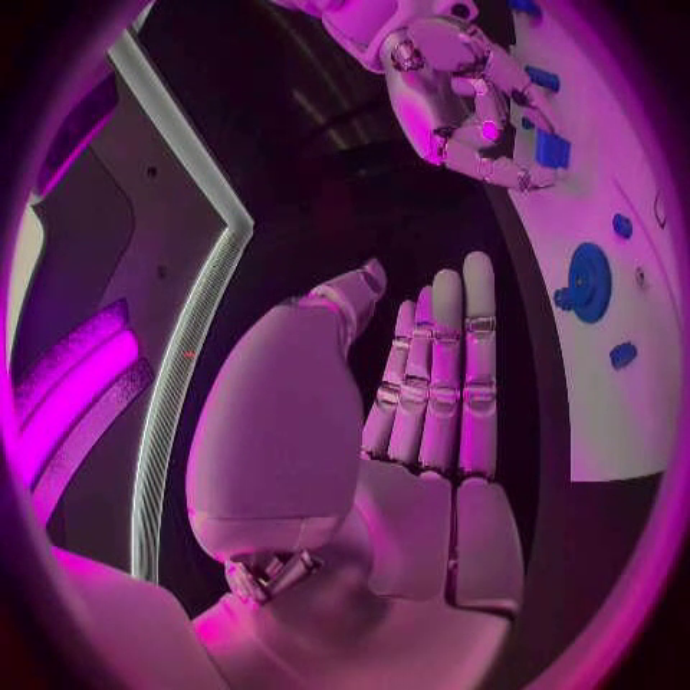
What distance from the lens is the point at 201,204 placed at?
1132mm

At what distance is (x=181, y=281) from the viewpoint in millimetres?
1114

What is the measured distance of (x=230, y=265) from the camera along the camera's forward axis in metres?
1.404

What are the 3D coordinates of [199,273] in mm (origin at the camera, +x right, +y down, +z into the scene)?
(-1162, -437, 1223)

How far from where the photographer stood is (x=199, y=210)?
112.5cm

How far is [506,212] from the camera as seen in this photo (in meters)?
0.260

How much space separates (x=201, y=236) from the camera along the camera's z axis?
119.2 cm

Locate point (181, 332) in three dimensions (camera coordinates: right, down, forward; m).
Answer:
(-1.246, -0.061, 1.144)

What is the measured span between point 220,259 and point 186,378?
2.679ft

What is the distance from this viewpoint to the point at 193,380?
1225 mm

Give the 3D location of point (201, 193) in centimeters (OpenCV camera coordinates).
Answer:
(-115.5, -95.9, 110.7)

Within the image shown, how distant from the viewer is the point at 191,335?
1.209m

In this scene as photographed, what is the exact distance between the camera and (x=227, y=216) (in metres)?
1.310
